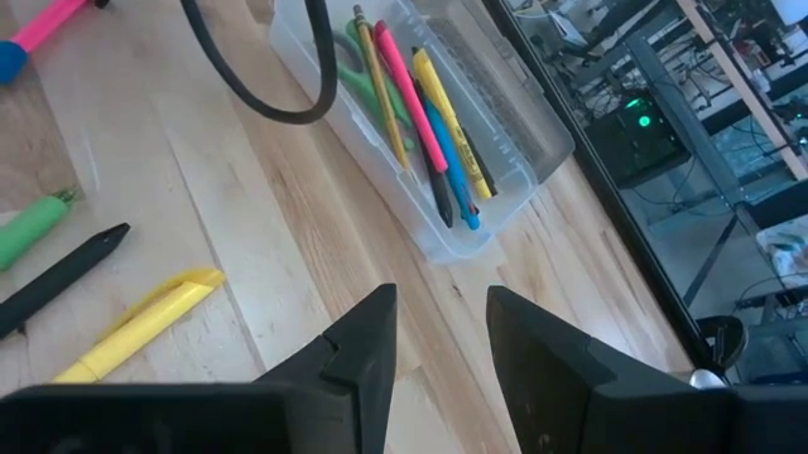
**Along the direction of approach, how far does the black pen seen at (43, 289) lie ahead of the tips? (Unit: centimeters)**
4.2 cm

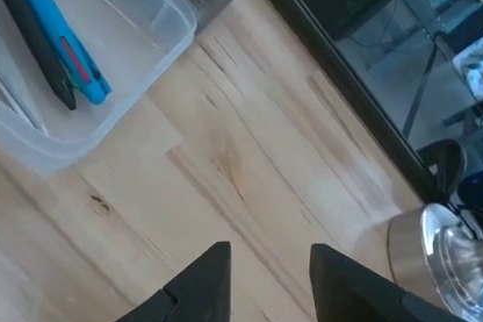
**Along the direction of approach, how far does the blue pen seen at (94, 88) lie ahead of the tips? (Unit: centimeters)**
10.1 cm

